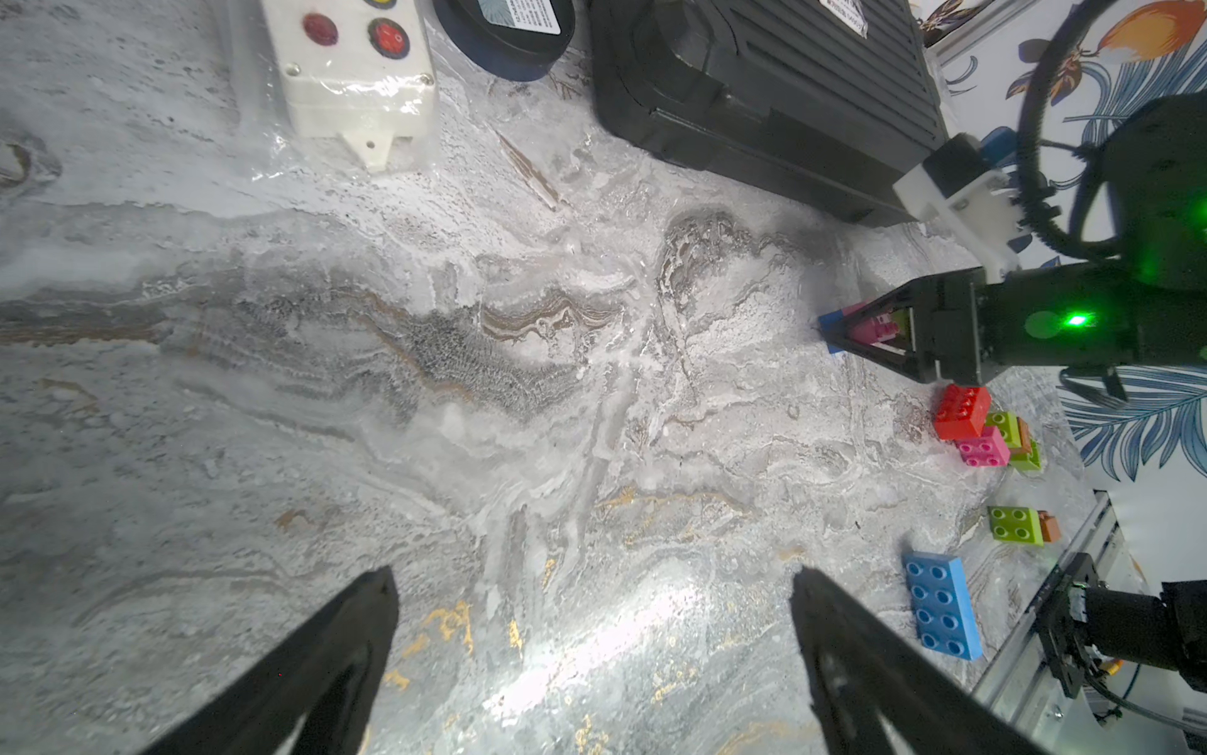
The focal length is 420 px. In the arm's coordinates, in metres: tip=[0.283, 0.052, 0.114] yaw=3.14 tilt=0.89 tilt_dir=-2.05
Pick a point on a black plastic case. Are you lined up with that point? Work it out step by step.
Black plastic case: pixel (748, 87)
Going straight down, the gripper lands at: (475, 547)
Gap right in the image ≈ 0.120 m
Gap up in the image ≈ 0.229 m
Image right, in the arm's axes = (cos(yaw), sin(yaw)) = (cos(3.14), sin(3.14)) = (-1.000, 0.002)
Image up, in the arm's axes = (-sin(yaw), cos(yaw)) = (-0.002, -1.000)
Move = gap right * image right + gap up * image up = 0.120 * (-1.000, 0.002) + 0.229 * (-0.002, -1.000) = (-0.120, -0.229) m
Target = tip + move = (0.283, 0.052) + (-0.120, -0.229) = (0.163, -0.177) m
Distance to move = sqrt((-0.120)^2 + (-0.229)^2) = 0.259 m
Lined up (within 0.02 m)? 0.259 >= 0.02, so no
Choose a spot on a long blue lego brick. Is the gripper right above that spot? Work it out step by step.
Long blue lego brick: pixel (936, 580)
Going straight down, the gripper lands at: (475, 547)
Gap right in the image ≈ 0.347 m
Gap up in the image ≈ -0.039 m
Image right, in the arm's axes = (cos(yaw), sin(yaw)) = (cos(3.14), sin(3.14)) = (-1.000, 0.002)
Image up, in the arm's axes = (-sin(yaw), cos(yaw)) = (-0.002, -1.000)
Move = gap right * image right + gap up * image up = 0.347 * (-1.000, 0.002) + (-0.039) * (-0.002, -1.000) = (-0.347, 0.040) m
Target = tip + move = (0.283, 0.052) + (-0.347, 0.040) = (-0.064, 0.092) m
Distance to move = sqrt((-0.347)^2 + 0.040^2) = 0.349 m
Lined up (within 0.02 m)? 0.349 >= 0.02, so no
